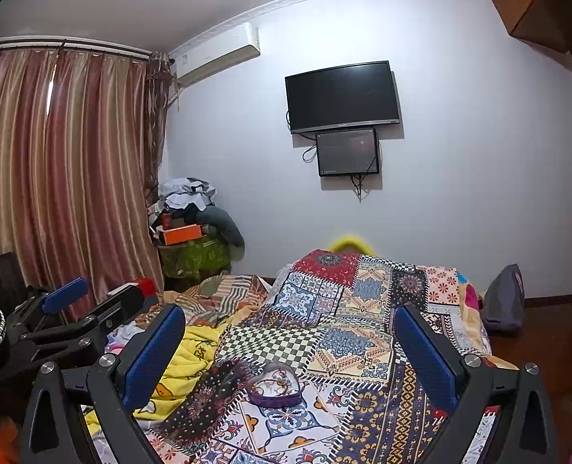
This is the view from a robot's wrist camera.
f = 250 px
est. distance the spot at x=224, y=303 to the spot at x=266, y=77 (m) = 1.62
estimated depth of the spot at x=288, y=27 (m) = 1.45
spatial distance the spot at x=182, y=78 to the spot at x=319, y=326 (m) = 2.32
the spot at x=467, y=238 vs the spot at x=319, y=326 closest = spot at x=319, y=326
